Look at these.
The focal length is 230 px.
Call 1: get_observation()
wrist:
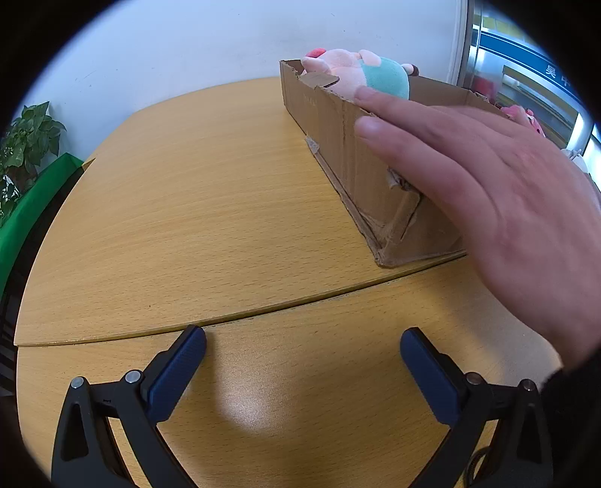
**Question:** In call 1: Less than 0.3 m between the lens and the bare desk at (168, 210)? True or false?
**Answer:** true

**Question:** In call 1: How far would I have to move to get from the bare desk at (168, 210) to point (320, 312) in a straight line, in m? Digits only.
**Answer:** 0.185

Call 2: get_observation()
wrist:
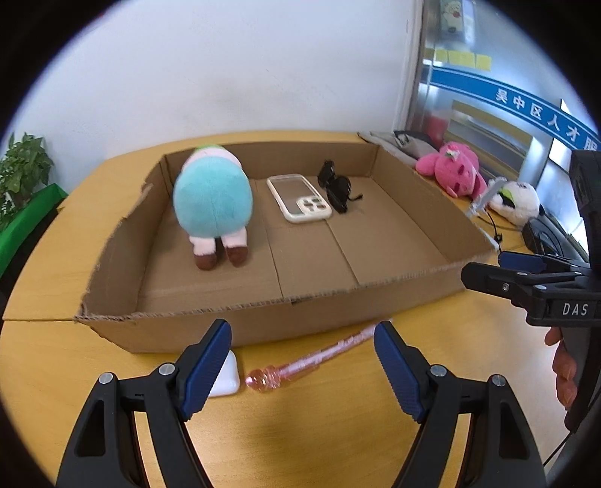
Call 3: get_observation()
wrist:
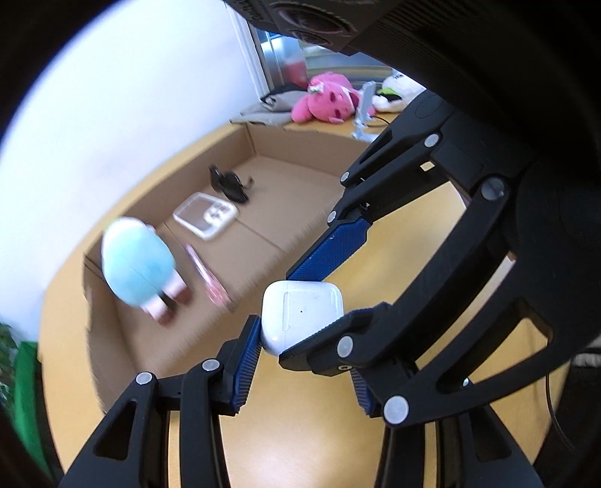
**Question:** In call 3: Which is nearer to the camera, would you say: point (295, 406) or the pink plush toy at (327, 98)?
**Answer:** point (295, 406)

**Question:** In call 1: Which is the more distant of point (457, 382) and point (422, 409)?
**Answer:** point (422, 409)

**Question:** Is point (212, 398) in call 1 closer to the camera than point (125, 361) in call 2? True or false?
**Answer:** true

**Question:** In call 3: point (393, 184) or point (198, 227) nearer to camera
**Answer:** point (393, 184)

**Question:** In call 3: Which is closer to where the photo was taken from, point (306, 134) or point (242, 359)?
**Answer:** point (242, 359)

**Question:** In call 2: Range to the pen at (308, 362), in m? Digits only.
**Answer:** 0.186

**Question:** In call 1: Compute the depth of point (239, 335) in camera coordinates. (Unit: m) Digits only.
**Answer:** 0.141

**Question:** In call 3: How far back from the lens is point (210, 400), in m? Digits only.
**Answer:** 0.060

